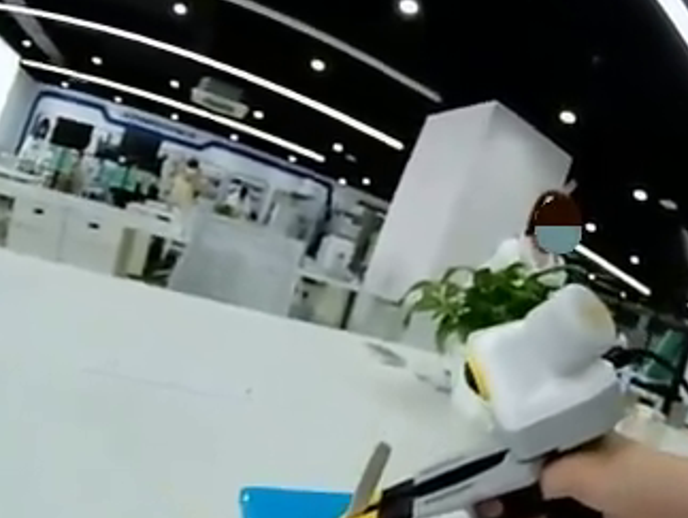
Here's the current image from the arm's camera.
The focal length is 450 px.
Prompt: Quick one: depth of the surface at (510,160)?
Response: 326.6 centimeters

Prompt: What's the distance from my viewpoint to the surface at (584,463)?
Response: 17.1 centimeters

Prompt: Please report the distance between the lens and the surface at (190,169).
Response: 509.3 centimeters

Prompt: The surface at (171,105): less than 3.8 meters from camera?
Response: No

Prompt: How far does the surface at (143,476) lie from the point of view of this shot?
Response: 32.8 centimeters

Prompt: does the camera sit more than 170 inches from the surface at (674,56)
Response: No

